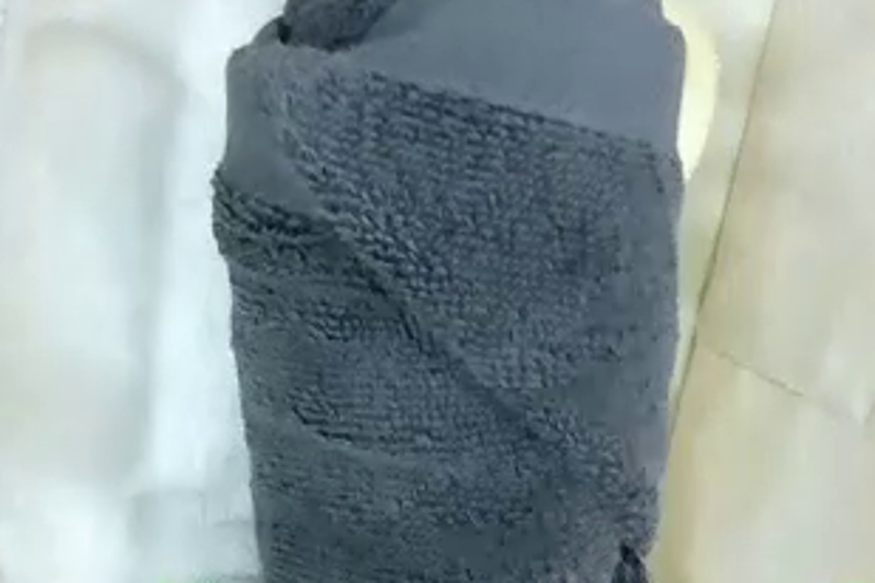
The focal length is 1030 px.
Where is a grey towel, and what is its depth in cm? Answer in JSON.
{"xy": [454, 179], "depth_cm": 14.0}
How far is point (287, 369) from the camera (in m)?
0.156
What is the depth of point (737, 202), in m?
0.309
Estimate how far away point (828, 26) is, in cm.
27.8
